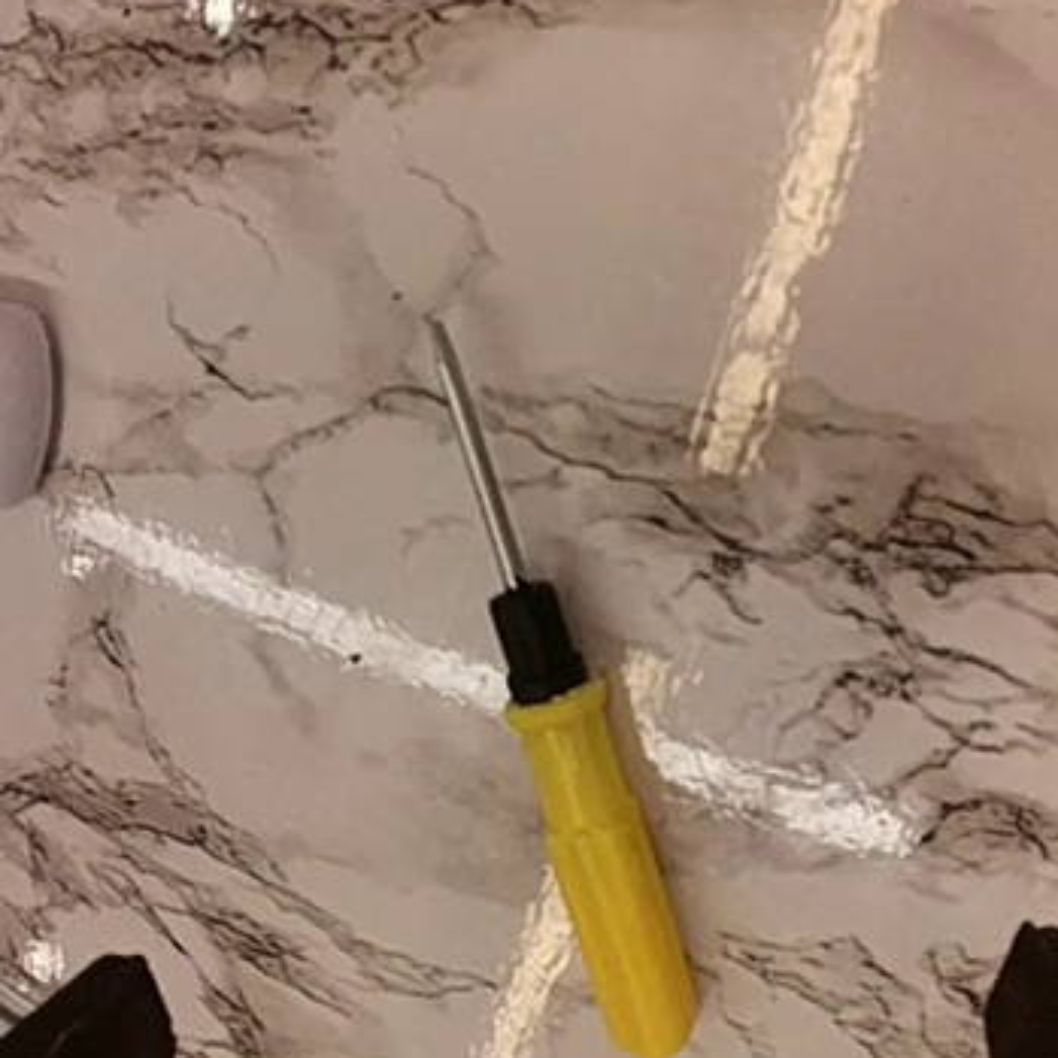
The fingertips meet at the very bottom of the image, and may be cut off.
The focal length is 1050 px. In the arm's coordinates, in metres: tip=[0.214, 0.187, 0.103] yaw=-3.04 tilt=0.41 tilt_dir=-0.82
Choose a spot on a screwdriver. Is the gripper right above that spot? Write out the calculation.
Screwdriver: pixel (559, 704)
Going straight down, the gripper lands at: (706, 698)
Offset right in the picture ~ -0.023 m
Offset up in the picture ~ 0.003 m
Picture right, in the arm's axes = (cos(yaw), sin(yaw)) = (cos(-3.04), sin(-3.04)) = (-0.995, -0.101)
Picture up, in the arm's axes = (-sin(yaw), cos(yaw)) = (0.101, -0.995)
Move = offset right * picture right + offset up * picture up = -0.023 * (-0.995, -0.101) + 0.003 * (0.101, -0.995) = (0.023, -0.001) m
New position = tip + move = (0.214, 0.187) + (0.023, -0.001) = (0.237, 0.186) m
Distance to move = sqrt(0.023**2 + (-0.001)**2) = 0.023 m
Lined up (within 0.02 m)? 0.023 >= 0.02, so no
